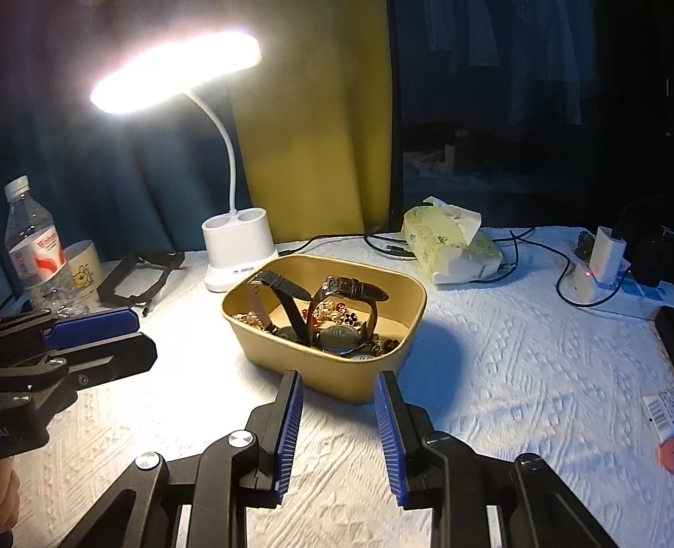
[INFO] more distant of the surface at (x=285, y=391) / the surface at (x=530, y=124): the surface at (x=530, y=124)
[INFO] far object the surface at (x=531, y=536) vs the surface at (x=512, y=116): the surface at (x=512, y=116)
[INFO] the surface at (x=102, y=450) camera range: 0.174 metres
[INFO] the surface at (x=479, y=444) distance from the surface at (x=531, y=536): 0.162 metres
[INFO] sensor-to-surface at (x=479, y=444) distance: 0.174 metres
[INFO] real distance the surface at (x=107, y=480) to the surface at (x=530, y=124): 0.681 metres
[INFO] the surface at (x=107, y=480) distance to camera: 0.152 metres
